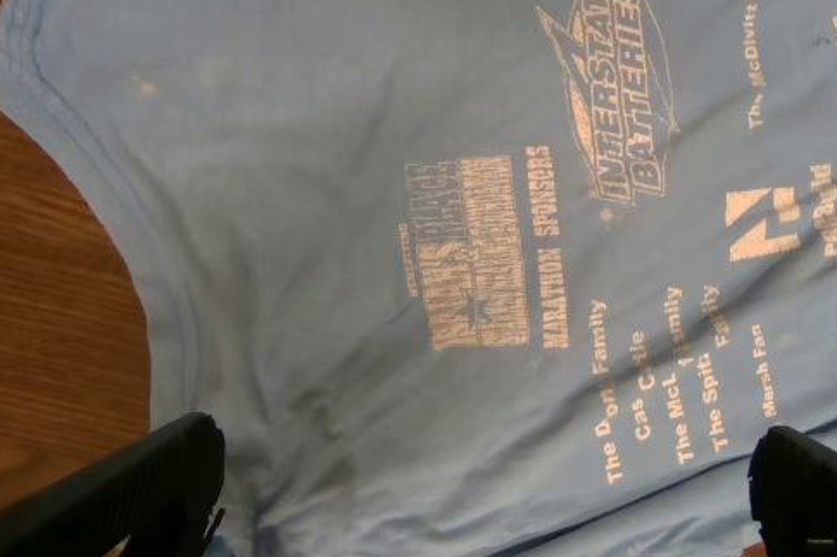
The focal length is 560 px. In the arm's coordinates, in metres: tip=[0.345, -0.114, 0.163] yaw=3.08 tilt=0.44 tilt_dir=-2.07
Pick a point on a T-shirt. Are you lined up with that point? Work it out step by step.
T-shirt: at (565, 206)
Where the gripper would land: (420, 300)
Error right in the picture ≈ 0.068 m
Error up in the picture ≈ 0.044 m
Picture right, in the arm's axes = (cos(yaw), sin(yaw)) = (cos(3.08), sin(3.08)) = (-0.998, 0.062)
Picture up, in the arm's axes = (-sin(yaw), cos(yaw)) = (-0.062, -0.998)
Move = error right × picture right + error up × picture up = 0.068 × (-0.998, 0.062) + 0.044 × (-0.062, -0.998) = (-0.071, -0.040) m
Target = tip + move = (0.345, -0.114) + (-0.071, -0.040) = (0.274, -0.154) m
Length of the move = √((-0.071)² + (-0.040)²) = 0.081 m
Lined up (within 0.02 m)? 0.081 ≥ 0.02, so no
